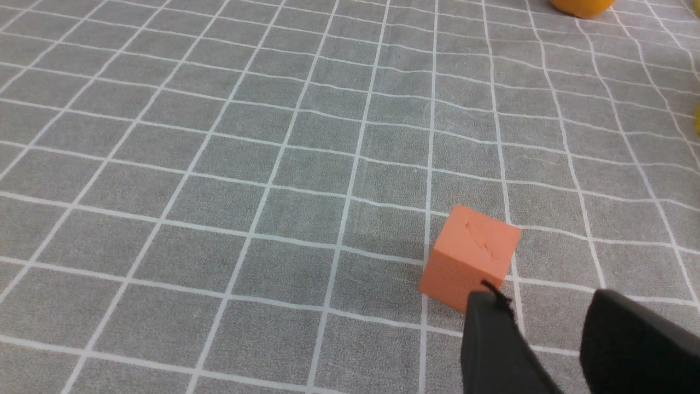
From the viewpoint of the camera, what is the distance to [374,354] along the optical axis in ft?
0.714

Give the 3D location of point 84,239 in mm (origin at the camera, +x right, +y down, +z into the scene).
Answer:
(-131, 18, 241)

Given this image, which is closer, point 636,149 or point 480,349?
point 480,349

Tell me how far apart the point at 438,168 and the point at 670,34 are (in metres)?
0.379

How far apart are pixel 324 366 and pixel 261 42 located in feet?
0.925

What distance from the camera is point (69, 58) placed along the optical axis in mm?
349

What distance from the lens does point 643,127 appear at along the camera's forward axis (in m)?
0.384

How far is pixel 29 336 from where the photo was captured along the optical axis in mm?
204

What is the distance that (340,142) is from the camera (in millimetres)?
324

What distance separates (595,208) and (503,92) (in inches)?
5.10

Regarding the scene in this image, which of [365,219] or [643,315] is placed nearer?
[643,315]

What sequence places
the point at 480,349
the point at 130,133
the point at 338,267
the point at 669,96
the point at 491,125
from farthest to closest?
the point at 669,96
the point at 491,125
the point at 130,133
the point at 338,267
the point at 480,349

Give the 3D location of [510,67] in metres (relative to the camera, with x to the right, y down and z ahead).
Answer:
(0.134, -0.116, 0.425)

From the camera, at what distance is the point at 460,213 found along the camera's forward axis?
23.9 cm

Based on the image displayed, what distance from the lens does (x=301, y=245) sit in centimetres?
25.6

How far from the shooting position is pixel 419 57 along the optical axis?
41.8 centimetres

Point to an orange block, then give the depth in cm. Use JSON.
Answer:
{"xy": [470, 254], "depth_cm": 22.4}

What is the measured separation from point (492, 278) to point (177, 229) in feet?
0.514
